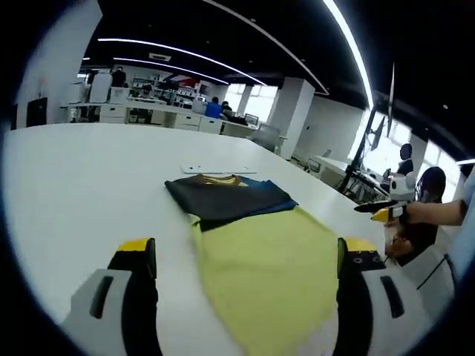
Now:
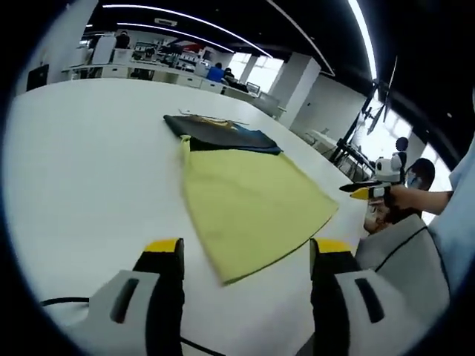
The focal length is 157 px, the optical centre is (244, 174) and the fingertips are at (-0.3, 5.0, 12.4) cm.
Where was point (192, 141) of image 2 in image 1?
[202, 223]
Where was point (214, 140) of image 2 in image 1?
[225, 212]
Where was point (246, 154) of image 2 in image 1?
[259, 219]
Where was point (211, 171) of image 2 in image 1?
[227, 257]
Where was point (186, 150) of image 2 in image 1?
[197, 237]
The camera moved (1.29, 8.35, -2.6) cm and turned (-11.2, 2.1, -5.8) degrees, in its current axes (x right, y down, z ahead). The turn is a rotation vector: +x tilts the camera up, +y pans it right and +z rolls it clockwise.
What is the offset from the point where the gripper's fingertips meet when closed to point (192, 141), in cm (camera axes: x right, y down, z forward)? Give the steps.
Match in image 1: (202, 223)
Lens distortion: too large to triangulate
Depth by eye ≈ 31.1 cm
Right of the camera ≈ -10.9 cm
Down from the camera ≈ -7.0 cm
Offset = (right, down, depth) - fingertips = (-10.9, -7.0, 31.1) - (-0.3, 5.0, 12.4) = (-10.6, -12.0, 18.7) cm
Is that point where the fingertips would close? no
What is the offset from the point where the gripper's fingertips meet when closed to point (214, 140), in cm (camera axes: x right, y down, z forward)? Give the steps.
Match in image 1: (225, 212)
Lens distortion: small
Without the rotation = (225, 212) rotated by (11.2, -2.1, 5.8) degrees = (218, 178)
Shift in y = 178 - 140 = 38 px
Pixels from centre = 178 - 174 = 4 px
Depth = (focal length × move down - pixels from centre × move ahead) / shift = (157 × 8.35 - 4 × (-2.6)) / 38 = (1310.95 - (-10.4)) / 38 = 1321.35 / 38 = 34.8 cm
Right of the camera ≈ -6.8 cm
Down from the camera ≈ -7.8 cm
Offset = (right, down, depth) - fingertips = (-6.8, -7.8, 34.8) - (-0.3, 5.0, 12.4) = (-6.5, -12.8, 22.4) cm
Is that point where the fingertips would close? no
